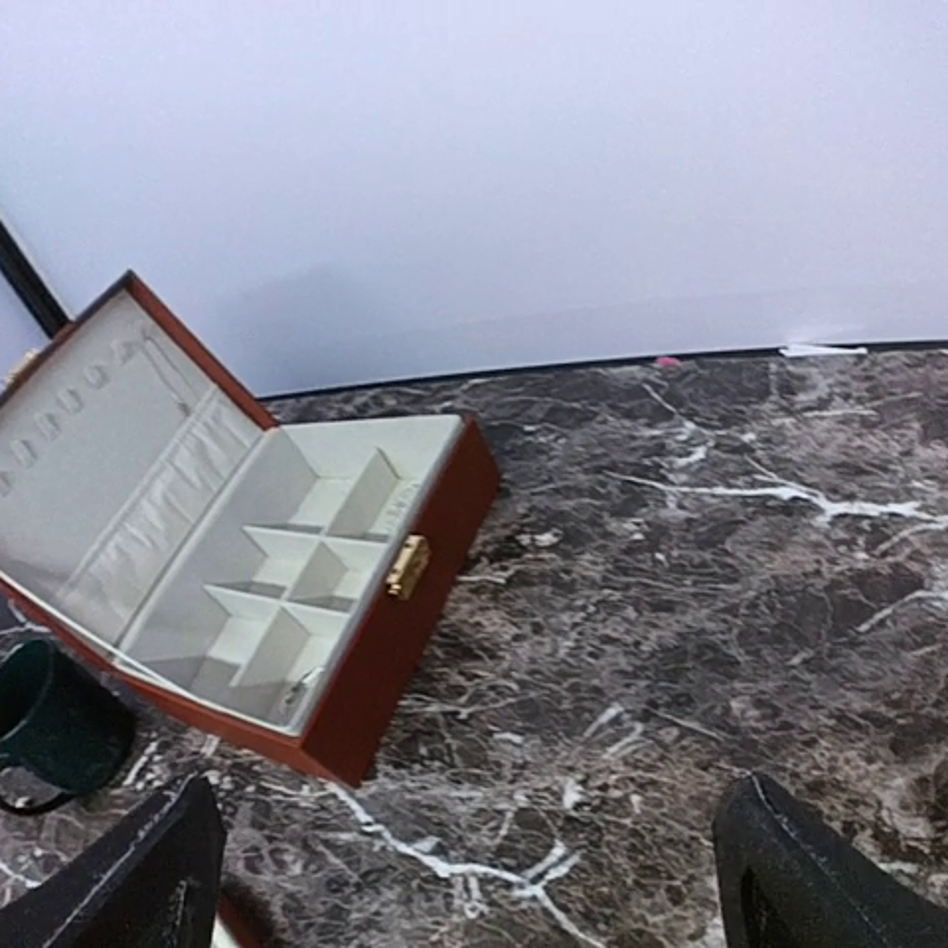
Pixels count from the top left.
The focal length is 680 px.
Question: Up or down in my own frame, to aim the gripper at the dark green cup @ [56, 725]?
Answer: down

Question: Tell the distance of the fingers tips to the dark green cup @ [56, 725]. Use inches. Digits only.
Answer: 15.1

